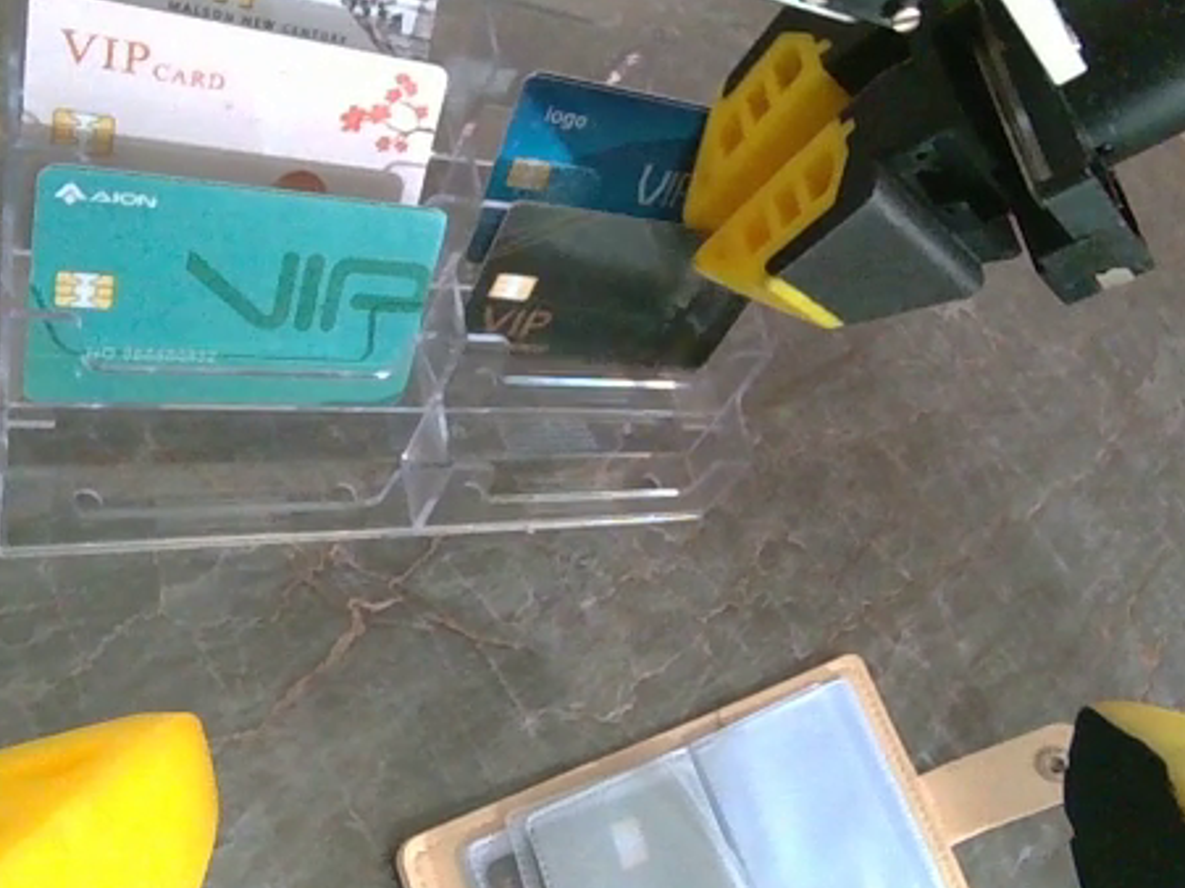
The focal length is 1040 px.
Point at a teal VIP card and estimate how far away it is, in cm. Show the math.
Position in the image: (235, 285)
Opposite edges: (29, 281), (424, 317)
Size in the image = sqrt((424 - 29)**2 + (317 - 281)**2) = 397 px
Physical size ~ 8.6 cm
Depth = focal length * physical size / size in the image = 1040 * 8.6 / 397 = 22.5 cm
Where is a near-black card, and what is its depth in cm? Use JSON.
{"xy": [595, 308], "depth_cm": 28.8}
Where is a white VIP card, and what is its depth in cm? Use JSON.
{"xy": [295, 85], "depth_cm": 22.6}
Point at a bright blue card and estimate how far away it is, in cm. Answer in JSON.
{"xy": [595, 164], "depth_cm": 27.2}
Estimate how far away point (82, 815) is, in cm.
7.5
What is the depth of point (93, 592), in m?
0.233
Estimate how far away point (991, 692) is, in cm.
35.8
